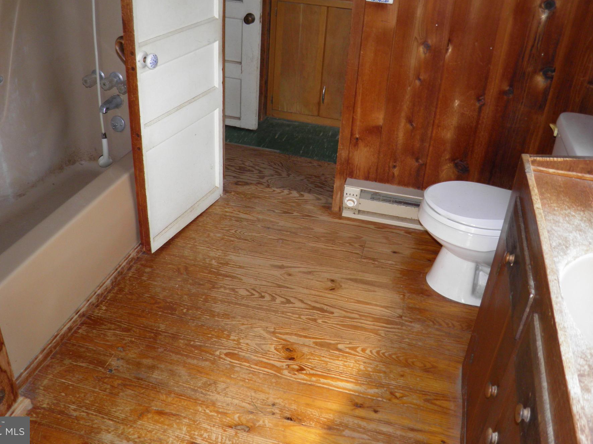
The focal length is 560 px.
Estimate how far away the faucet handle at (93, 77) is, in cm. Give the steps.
Opposite edges: (83, 85), (101, 72)
Actual span: about 11.6 cm
Apparent span = sqrt((101 - 83)^2 + (85 - 72)^2) = 22 px
Depth = focal length * actual span / apparent span = 560 * 11.6 / 22 = 295.3 cm
